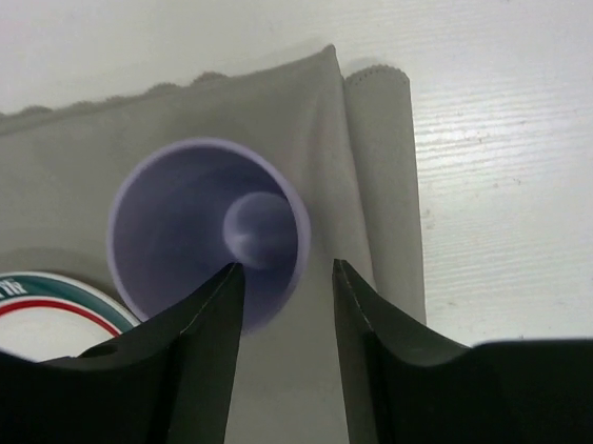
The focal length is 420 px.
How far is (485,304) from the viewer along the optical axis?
25.5 cm

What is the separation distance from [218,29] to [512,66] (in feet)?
0.591

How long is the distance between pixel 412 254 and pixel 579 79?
14.3 cm

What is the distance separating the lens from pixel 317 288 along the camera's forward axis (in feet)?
0.838

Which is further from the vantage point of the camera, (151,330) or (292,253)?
(292,253)

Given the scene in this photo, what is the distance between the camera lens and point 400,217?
24.4cm

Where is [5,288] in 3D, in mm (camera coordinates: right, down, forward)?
(-184, 42, 264)

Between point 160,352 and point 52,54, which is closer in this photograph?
point 160,352

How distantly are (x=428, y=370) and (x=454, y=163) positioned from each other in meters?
0.229

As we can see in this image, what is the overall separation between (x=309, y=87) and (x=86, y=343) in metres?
0.217

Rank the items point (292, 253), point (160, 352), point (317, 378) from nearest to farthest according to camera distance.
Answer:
1. point (160, 352)
2. point (292, 253)
3. point (317, 378)

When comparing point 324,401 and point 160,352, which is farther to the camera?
point 324,401

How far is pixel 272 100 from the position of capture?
0.789 feet

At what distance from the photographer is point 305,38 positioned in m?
0.252

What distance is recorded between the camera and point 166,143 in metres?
0.253

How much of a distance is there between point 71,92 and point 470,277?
0.282 m

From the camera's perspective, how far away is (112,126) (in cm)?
25.6

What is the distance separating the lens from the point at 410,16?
24.6cm

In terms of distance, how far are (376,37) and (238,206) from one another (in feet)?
0.436

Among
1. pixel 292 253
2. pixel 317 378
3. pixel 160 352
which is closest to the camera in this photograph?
pixel 160 352

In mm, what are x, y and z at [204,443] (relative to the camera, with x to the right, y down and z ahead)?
(-20, 47, 89)

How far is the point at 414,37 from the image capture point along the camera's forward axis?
0.809ft

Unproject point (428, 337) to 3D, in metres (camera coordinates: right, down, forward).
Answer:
(0.025, 0.022, 0.079)
